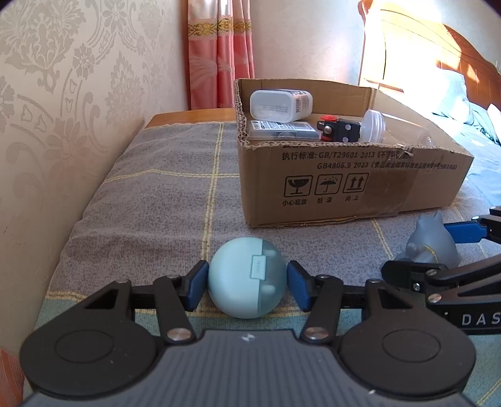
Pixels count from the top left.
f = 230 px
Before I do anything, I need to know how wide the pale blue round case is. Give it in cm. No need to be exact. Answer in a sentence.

That'd be about 5 cm.

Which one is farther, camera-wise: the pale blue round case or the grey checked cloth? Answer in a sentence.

The grey checked cloth is the more distant one.

